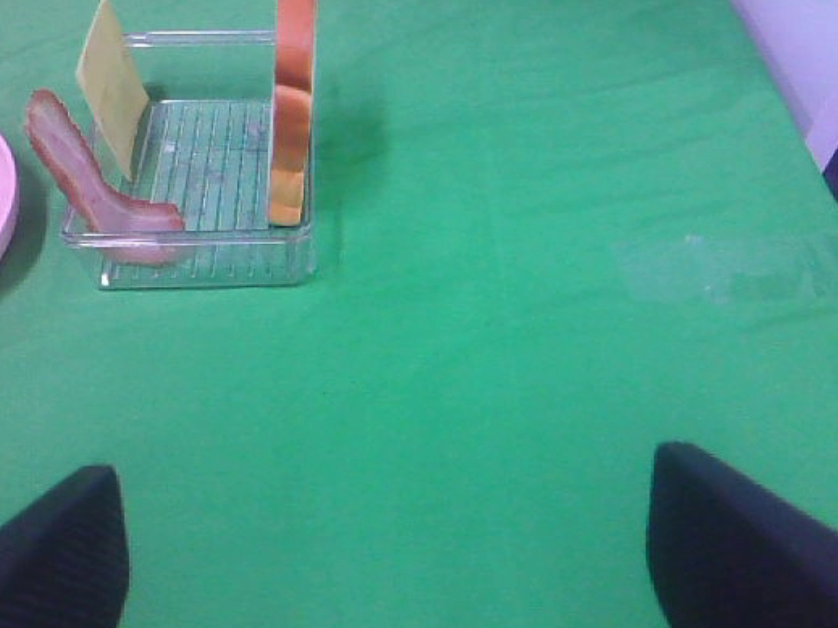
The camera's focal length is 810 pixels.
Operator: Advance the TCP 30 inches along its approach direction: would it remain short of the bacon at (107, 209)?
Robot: no
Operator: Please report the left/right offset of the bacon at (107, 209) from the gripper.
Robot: My estimate is 5.6 inches to the left.
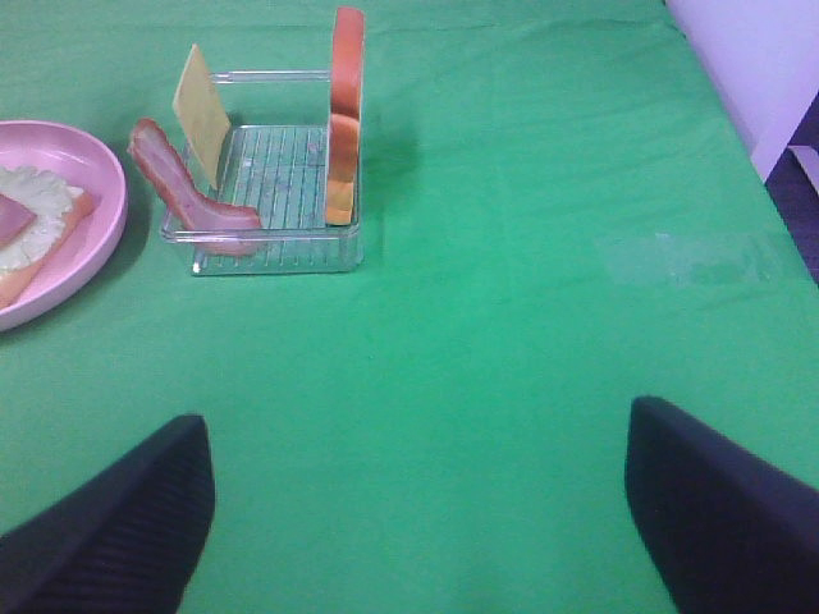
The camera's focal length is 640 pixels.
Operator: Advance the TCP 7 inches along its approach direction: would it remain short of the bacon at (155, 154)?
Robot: yes
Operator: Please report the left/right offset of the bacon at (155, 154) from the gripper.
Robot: My estimate is 6.1 inches to the left.
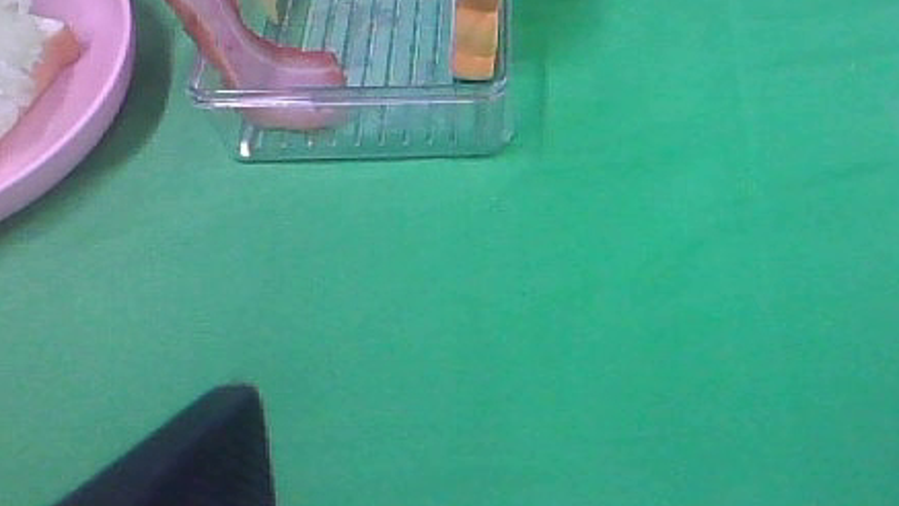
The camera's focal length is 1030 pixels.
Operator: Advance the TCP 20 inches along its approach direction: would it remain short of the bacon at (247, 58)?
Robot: no
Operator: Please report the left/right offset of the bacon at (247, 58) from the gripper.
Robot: My estimate is 5.6 inches to the left.
